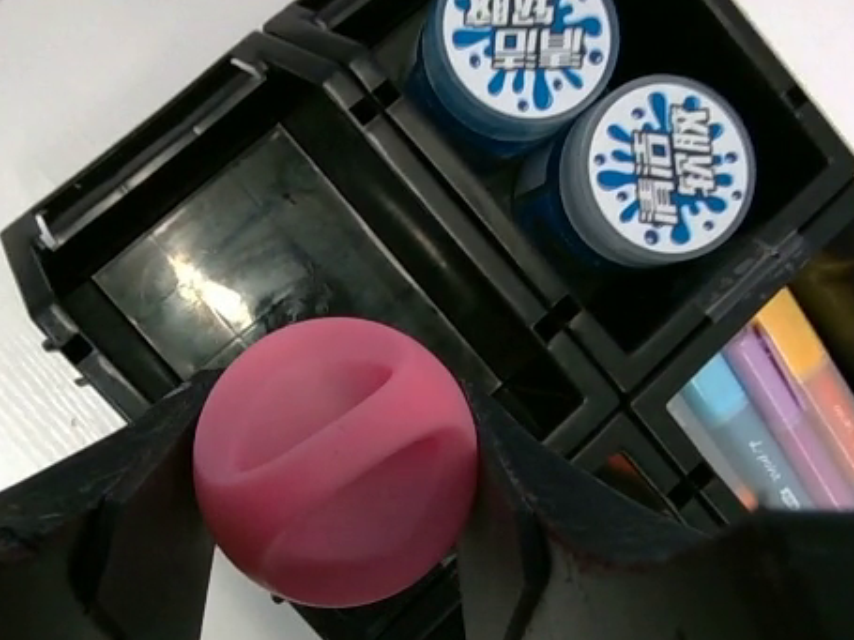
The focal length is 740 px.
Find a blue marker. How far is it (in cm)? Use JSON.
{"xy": [716, 395], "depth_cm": 30.4}
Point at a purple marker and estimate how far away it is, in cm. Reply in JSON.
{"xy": [749, 353], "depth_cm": 30.5}
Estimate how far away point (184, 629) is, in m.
0.111
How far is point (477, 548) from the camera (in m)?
0.105
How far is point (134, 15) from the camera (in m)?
0.299
